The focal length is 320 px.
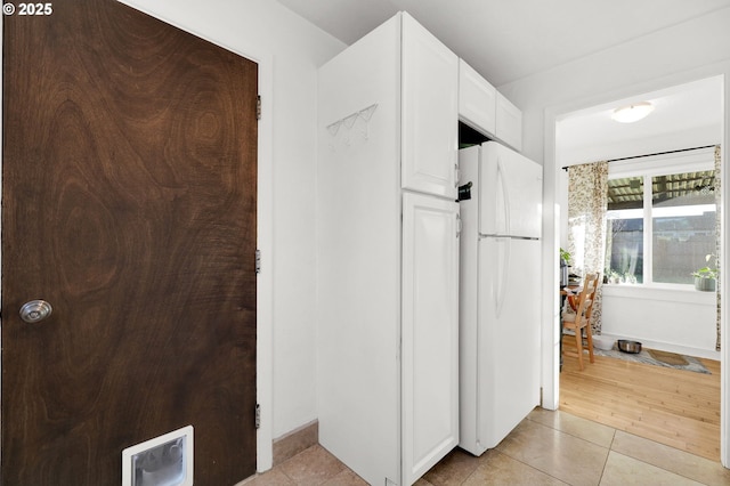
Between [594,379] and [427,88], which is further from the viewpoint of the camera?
[594,379]

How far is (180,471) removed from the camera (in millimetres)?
1468

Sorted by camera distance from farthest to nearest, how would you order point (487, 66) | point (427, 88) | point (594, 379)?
point (594, 379) > point (487, 66) > point (427, 88)

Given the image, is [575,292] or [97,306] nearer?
[97,306]

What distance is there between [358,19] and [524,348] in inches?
93.3

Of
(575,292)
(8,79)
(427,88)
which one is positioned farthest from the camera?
(575,292)

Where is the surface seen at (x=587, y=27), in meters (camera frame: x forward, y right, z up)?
(2.07, 1.42, 1.37)

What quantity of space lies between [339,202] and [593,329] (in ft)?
14.3

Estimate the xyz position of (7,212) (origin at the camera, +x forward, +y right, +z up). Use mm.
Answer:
(1088, -1203, 102)

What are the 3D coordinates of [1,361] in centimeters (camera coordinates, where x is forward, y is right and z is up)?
(108, -122, -39)

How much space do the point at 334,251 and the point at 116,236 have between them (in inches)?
39.3

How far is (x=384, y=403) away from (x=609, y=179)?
4.67 meters

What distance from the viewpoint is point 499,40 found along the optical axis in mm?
2195

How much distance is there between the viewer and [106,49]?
4.14 feet

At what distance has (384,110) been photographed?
1.55 m

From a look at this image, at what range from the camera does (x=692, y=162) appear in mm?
3846

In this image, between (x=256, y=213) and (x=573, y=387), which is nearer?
(x=256, y=213)

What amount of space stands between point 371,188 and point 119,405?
1.41 m

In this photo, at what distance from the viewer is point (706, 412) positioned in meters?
2.46

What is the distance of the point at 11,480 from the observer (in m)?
1.10

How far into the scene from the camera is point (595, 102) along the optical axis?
2.34 m

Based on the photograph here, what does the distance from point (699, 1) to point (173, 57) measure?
9.30 feet

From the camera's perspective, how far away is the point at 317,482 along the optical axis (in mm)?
1642
